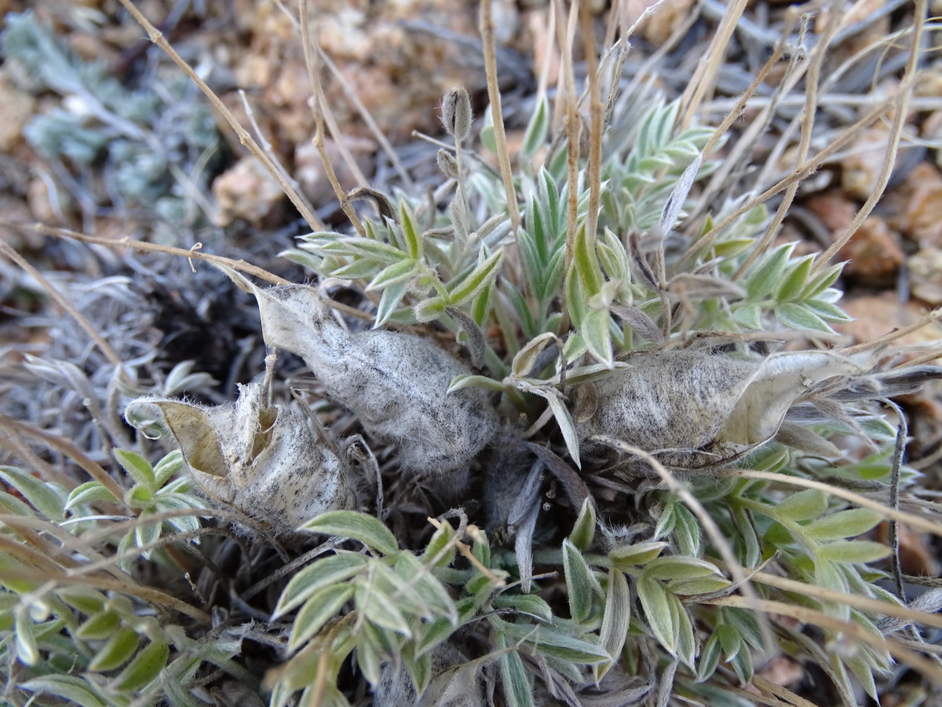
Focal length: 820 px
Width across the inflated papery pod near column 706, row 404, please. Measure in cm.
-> 0.9 centimeters
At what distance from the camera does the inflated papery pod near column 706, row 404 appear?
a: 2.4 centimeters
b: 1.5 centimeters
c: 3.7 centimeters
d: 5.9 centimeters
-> d
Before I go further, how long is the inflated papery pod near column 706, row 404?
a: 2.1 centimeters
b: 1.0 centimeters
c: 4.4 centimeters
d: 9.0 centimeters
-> a
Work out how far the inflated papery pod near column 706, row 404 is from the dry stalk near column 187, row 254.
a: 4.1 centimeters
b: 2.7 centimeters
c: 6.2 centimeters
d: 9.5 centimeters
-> a
